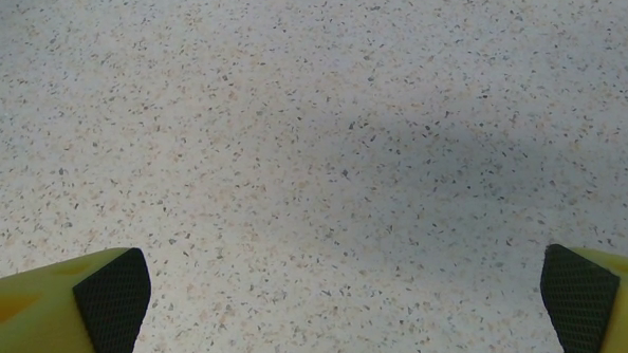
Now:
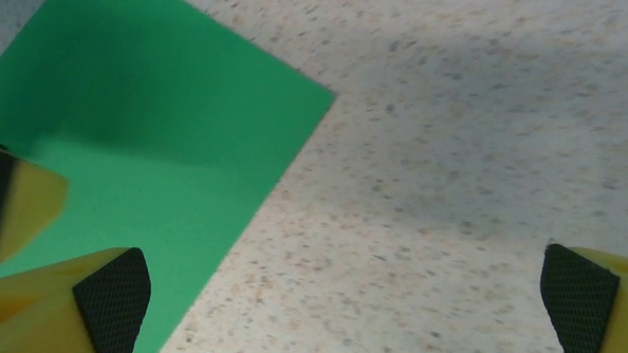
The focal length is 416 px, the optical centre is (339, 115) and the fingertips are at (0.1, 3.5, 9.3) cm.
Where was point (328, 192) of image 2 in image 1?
[290, 236]
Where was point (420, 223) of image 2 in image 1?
[361, 266]
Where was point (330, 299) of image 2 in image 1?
[282, 327]
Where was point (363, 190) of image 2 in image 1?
[318, 236]
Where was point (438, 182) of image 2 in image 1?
[378, 233]
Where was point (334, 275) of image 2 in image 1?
[288, 306]
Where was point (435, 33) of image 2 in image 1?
[384, 118]
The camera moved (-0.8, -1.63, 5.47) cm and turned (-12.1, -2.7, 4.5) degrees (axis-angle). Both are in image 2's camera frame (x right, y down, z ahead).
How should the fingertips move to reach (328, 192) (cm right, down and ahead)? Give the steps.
Same point in image 1: (290, 236)
Lens distortion: small
Without the rotation = (290, 236) rotated by (12.1, 2.7, -4.5) degrees = (317, 147)
Shift in y = 147 - 192 = -45 px
Pixels from centre = 147 - 115 = 32 px
Depth = (focal length × move down - pixels from centre × move ahead) / shift = (416 × (-1.63) - 32 × 5.47) / (-45) = (-678.08 - 175.04) / (-45) = -853.12 / (-45) = 19.0 cm
Right of the camera = (x - centre x) × depth / focal length = (328 - 339) × 19.0 / 416 = -0.5 cm
Down from the camera = (y - centre y) × depth / focal length = (192 - 115) × 19.0 / 416 = 3.5 cm
Offset = (right, down, depth) - fingertips = (-0.5, 3.5, 19.0) - (0.1, 3.5, 9.3) = (-0.6, 0.0, 9.7) cm
Between the fingers? no
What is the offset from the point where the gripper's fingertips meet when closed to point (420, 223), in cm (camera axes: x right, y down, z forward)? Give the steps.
Same point in image 1: (361, 266)
Lens distortion: small
Without the rotation = (361, 266) rotated by (12.1, 2.7, -4.5) degrees = (387, 170)
Shift in y = 170 - 223 = -53 px
Pixels from centre = 170 - 115 = 55 px
Depth = (focal length × move down - pixels from centre × move ahead) / shift = (416 × (-1.63) - 55 × 5.47) / (-53) = (-678.08 - 300.85) / (-53) = -978.93 / (-53) = 18.5 cm
Right of the camera = (x - centre x) × depth / focal length = (420 - 339) × 18.5 / 416 = 3.6 cm
Down from the camera = (y - centre y) × depth / focal length = (223 - 115) × 18.5 / 416 = 4.8 cm
Offset = (right, down, depth) - fingertips = (3.6, 4.8, 18.5) - (0.1, 3.5, 9.3) = (3.5, 1.3, 9.2) cm
Between the fingers? no
